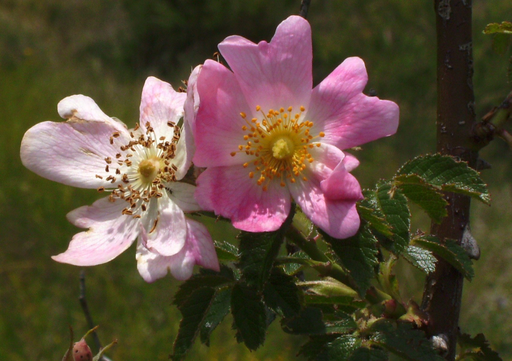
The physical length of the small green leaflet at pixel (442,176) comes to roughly 0.019 m.
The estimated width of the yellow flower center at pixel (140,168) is 0.017 m.
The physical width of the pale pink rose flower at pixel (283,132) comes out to 0.043 m.
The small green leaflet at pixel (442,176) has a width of 0.012 m.
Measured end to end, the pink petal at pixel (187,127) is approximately 0.022 m.
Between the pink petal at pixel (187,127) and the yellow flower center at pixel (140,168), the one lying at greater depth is the yellow flower center.
